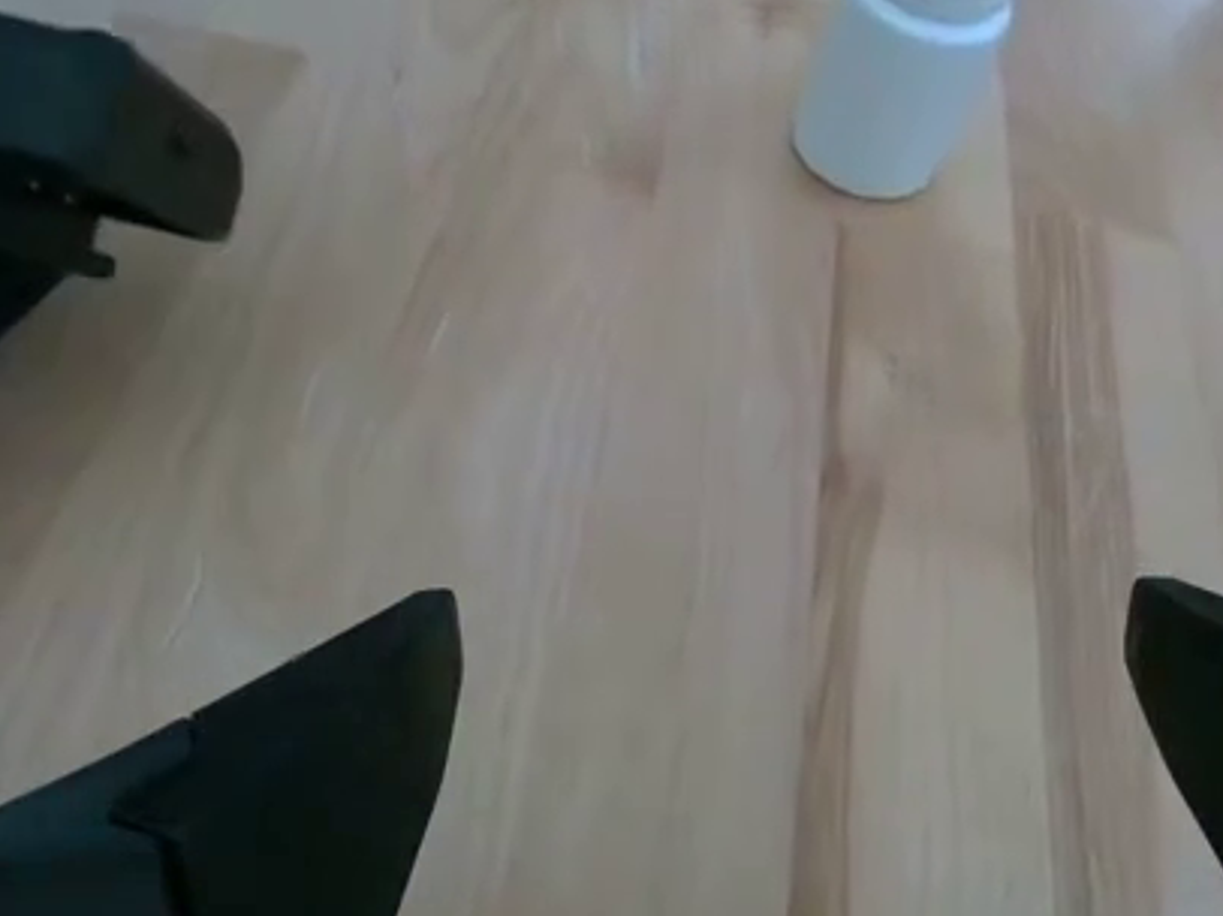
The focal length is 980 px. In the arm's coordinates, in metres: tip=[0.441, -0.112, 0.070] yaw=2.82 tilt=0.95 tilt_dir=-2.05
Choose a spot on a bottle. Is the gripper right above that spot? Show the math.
Bottle: pixel (908, 55)
Spot straight below the gripper: (668, 783)
Offset right in the picture ≈ 0.043 m
Offset up in the picture ≈ 0.148 m
Picture right, in the arm's axes = (cos(yaw), sin(yaw)) = (cos(2.82), sin(2.82)) = (-0.949, 0.316)
Picture up, in the arm's axes = (-sin(yaw), cos(yaw)) = (-0.316, -0.949)
Move = offset right × picture right + offset up × picture up = 0.043 × (-0.949, 0.316) + 0.148 × (-0.316, -0.949) = (-0.088, -0.127) m
Target = tip + move = (0.441, -0.112) + (-0.088, -0.127) = (0.353, -0.239) m
Length of the move = √((-0.088)² + (-0.127)²) = 0.155 m
Lined up (within 0.02 m)? 0.155 ≥ 0.02, so no
